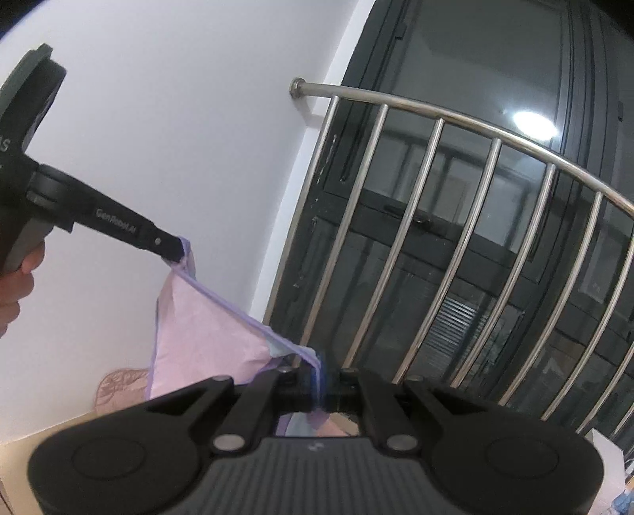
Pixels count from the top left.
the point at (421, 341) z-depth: 626 mm.
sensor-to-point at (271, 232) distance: 897 mm.
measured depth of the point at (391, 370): 780 mm.
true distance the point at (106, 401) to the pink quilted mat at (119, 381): 65 mm.
